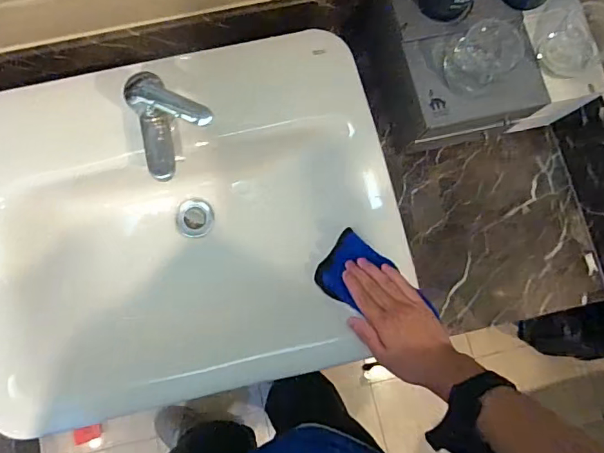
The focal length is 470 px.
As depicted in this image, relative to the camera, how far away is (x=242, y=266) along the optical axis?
717 millimetres

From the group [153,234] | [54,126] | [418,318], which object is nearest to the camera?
[418,318]

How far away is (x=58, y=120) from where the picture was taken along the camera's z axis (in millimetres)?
637

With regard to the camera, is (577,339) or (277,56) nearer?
(277,56)

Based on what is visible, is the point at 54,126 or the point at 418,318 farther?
the point at 54,126

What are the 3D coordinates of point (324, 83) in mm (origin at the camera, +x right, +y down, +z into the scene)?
(30, -199, 640)

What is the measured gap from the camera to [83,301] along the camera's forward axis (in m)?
0.651

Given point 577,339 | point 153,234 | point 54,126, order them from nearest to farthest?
point 54,126
point 153,234
point 577,339

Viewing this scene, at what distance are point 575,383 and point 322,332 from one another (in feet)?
3.617

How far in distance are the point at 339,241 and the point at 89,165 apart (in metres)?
0.378

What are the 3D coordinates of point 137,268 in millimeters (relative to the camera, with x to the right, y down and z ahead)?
(-247, 60, 693)

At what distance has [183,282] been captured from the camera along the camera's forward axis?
712 mm

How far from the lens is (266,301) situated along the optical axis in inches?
27.72

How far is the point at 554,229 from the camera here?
73.7 cm

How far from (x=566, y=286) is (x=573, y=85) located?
28.9 cm

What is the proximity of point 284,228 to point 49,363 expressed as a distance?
1.190ft

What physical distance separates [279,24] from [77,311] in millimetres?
528

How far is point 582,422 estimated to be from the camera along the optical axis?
1.438 metres

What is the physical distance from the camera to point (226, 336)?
70.4cm

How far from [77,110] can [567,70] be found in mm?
670

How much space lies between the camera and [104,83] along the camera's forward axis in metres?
0.645

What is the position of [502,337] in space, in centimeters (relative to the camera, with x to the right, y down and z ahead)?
(55.5, 30.5, 139.7)

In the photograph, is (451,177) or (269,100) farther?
(451,177)
